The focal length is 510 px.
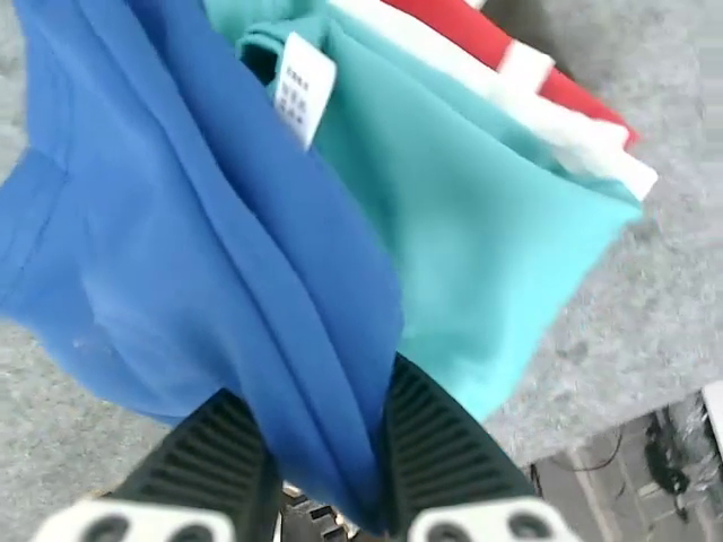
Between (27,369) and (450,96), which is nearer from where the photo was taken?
(450,96)

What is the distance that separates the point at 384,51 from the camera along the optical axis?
0.180 metres

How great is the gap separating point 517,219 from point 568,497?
1325mm

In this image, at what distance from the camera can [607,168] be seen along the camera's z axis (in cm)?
16.7

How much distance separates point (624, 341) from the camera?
0.927ft

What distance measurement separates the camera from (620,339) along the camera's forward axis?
282 millimetres

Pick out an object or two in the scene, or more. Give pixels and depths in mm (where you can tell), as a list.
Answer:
- blue shirt [168,226]
- teal shirt [473,226]: 163 mm
- white shirt [565,136]: 177 mm

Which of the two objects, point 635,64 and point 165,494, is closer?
point 165,494

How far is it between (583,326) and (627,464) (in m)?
1.207

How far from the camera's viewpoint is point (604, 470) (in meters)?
1.263

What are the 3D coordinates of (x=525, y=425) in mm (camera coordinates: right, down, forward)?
(85, 84, 280)

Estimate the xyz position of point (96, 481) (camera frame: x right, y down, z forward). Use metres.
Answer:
(-0.145, 0.111, 0.269)

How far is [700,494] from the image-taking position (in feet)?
4.211

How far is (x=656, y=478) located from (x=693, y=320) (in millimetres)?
1223

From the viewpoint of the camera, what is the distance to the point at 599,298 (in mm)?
269

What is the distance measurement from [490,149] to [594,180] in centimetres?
3.6

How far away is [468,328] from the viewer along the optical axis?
172 millimetres

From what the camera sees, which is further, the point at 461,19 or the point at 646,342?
the point at 646,342
